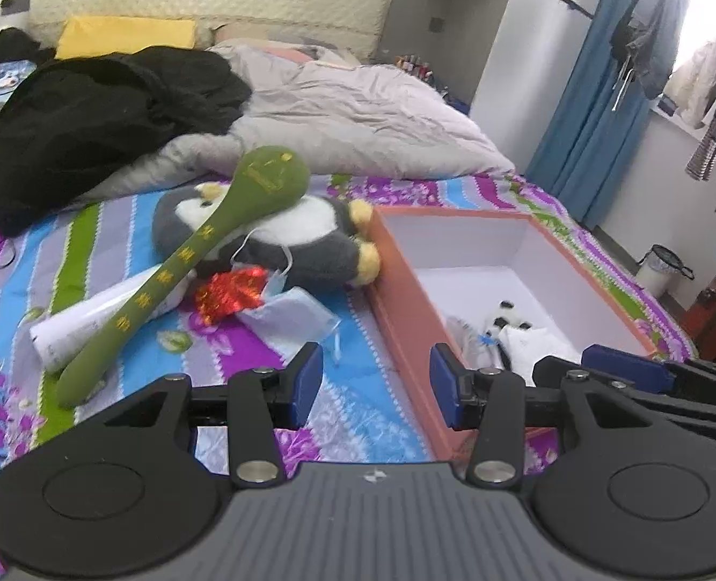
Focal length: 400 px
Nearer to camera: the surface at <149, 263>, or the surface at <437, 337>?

surface at <437, 337>

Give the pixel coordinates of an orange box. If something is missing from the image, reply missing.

<409, 297>

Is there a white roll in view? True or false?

True.

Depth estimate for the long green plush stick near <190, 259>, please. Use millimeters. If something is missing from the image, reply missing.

441

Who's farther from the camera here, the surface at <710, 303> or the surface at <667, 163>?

surface at <667, 163>

